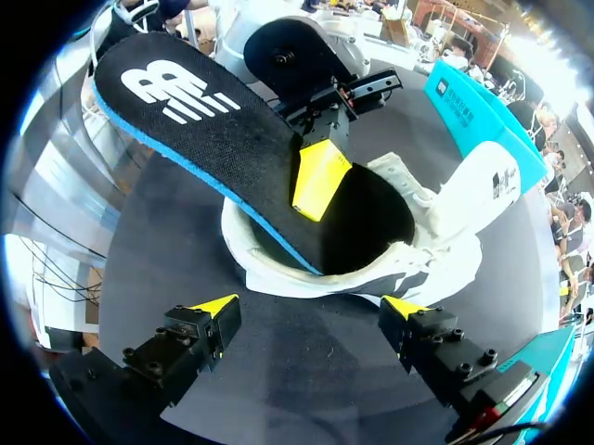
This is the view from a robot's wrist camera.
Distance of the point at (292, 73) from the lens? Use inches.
4.7
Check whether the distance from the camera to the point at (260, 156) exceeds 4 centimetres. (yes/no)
yes
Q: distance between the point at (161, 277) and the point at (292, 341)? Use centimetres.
17.8
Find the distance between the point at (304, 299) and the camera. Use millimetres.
195
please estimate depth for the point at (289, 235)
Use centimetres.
9.1
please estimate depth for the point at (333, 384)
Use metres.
0.158
